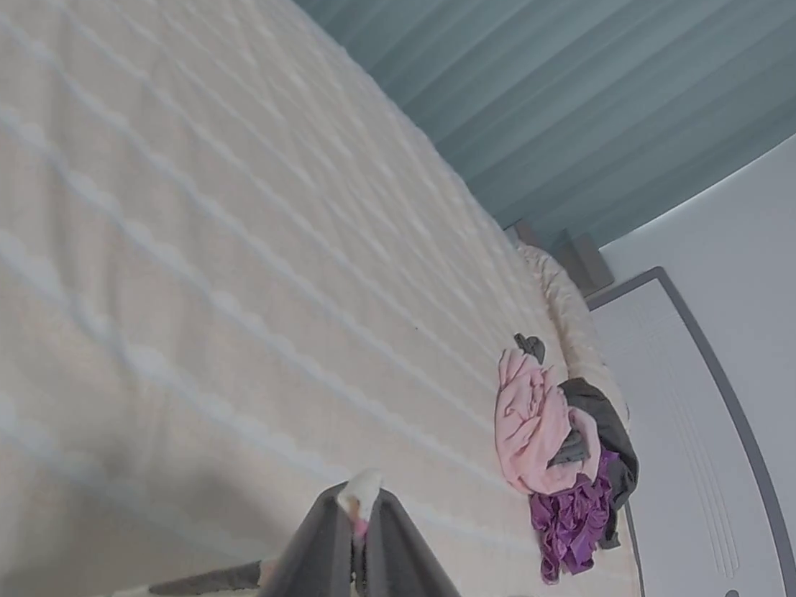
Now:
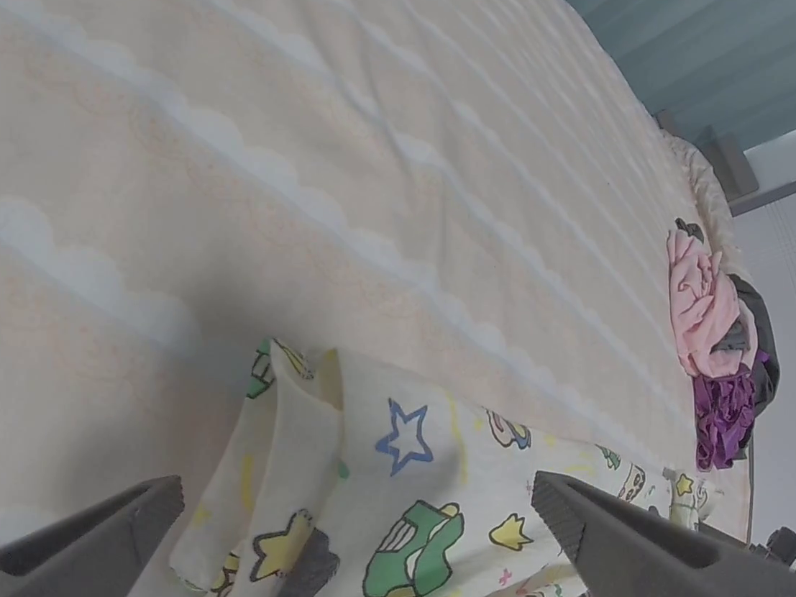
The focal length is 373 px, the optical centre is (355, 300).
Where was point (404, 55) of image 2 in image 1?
[162, 253]
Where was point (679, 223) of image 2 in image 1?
[518, 339]
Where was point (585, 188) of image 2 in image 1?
[378, 344]
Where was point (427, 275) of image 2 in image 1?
[137, 488]
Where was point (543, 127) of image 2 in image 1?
[333, 291]
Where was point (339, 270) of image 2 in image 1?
[46, 494]
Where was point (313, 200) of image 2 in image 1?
[28, 432]
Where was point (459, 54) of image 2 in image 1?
[238, 233]
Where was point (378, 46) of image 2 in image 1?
[133, 248]
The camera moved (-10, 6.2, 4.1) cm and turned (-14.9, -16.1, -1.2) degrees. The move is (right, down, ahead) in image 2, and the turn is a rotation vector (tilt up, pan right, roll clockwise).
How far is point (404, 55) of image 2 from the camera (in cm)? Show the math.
Match in image 1: (162, 253)
Lens distortion: too large to triangulate
Depth: about 22.8 cm
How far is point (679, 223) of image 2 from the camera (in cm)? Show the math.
Match in image 1: (518, 339)
Lens distortion: too large to triangulate
Depth: about 60.3 cm
